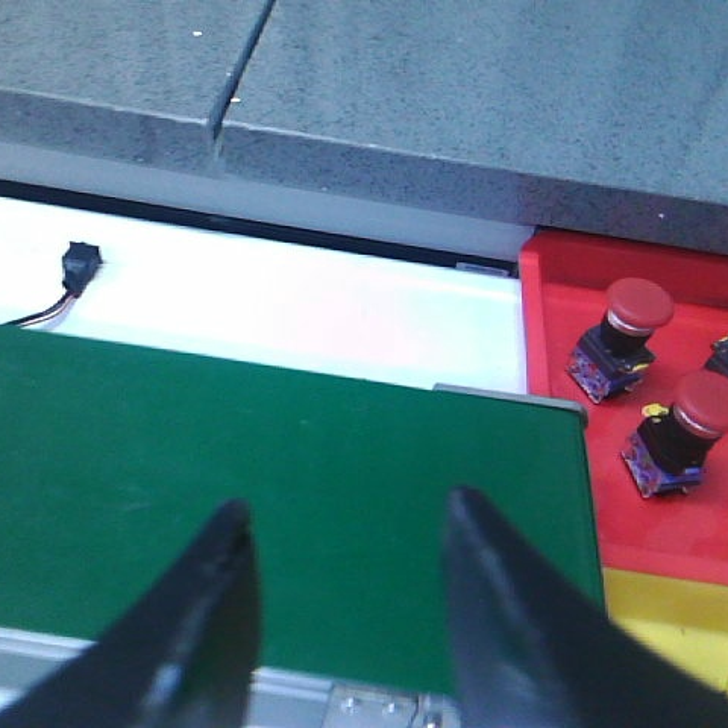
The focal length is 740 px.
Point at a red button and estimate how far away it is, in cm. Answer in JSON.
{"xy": [640, 304], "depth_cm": 42.3}
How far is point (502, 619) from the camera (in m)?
0.078
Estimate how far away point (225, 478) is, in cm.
33.4
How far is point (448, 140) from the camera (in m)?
0.487
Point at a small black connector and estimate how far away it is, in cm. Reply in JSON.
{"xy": [81, 261], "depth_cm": 49.7}
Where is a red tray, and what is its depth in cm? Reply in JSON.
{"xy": [704, 534], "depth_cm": 41.2}
